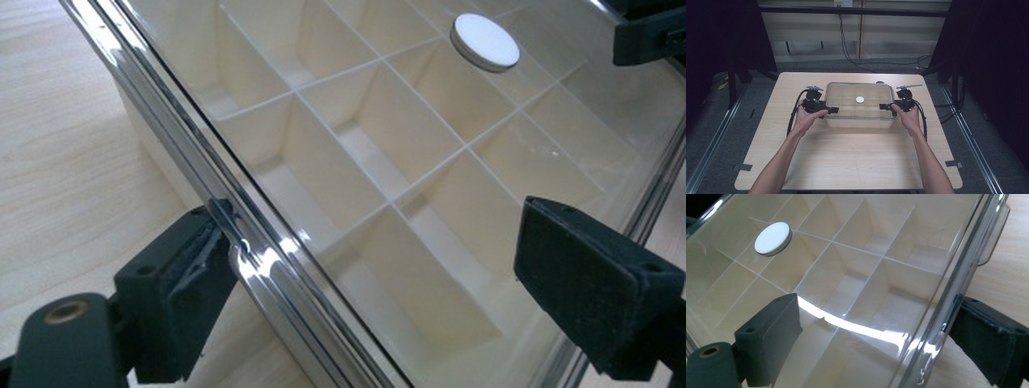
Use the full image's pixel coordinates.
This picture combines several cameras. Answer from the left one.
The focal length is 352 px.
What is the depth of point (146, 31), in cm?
9.0
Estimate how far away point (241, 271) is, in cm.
8.0
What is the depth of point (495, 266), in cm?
18.6
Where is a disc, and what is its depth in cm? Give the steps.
Position in the image: (485, 41)
Edge pixels: (454, 23), (514, 63)
Span in the image = √((514 − 454)² + (63 − 23)²) = 72 px
Physical span ≈ 3.3 cm
Distance = focal length × physical span ÷ span in the image = 352 × 3.3 ÷ 72 = 16.1 cm
